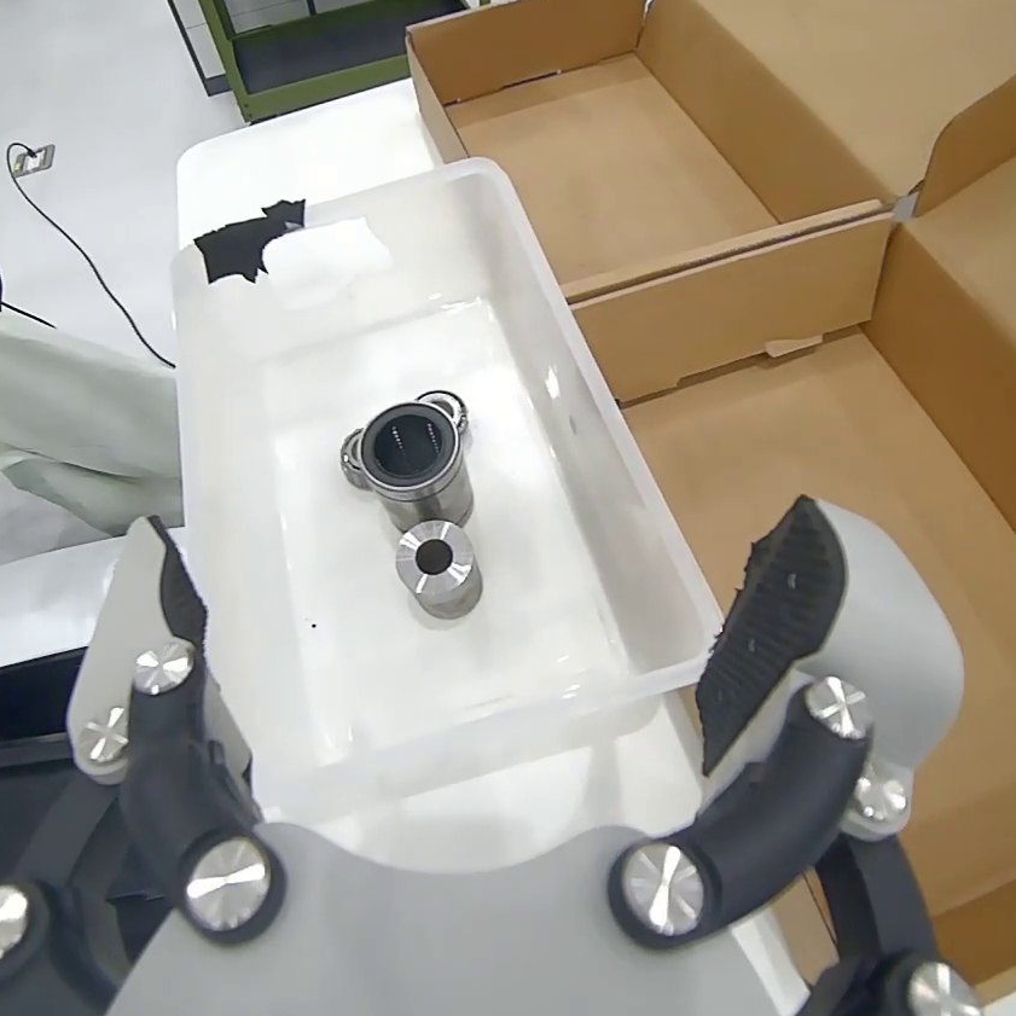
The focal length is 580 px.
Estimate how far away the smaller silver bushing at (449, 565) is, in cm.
27.5
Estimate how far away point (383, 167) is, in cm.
47.9
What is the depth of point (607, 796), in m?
0.273
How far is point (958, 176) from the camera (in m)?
0.277
